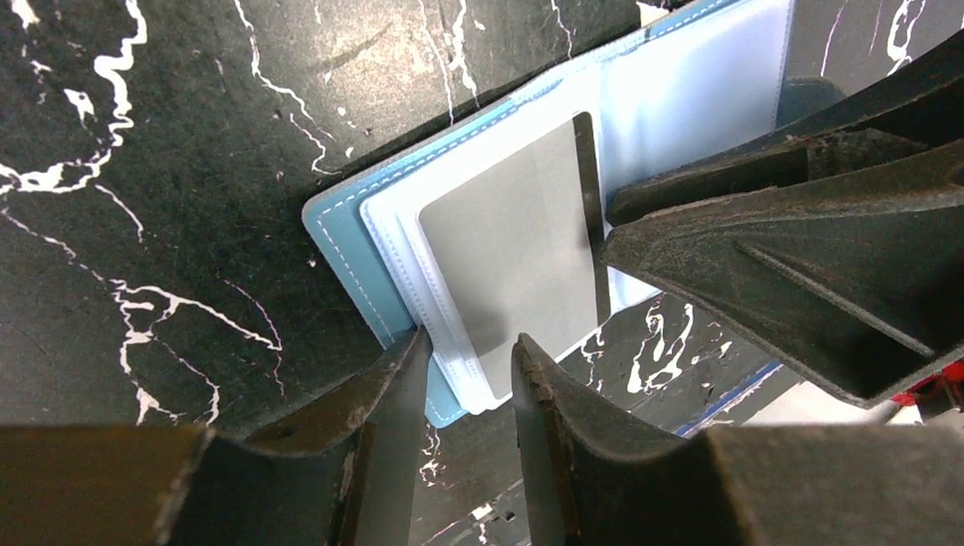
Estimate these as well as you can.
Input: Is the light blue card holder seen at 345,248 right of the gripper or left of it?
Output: left
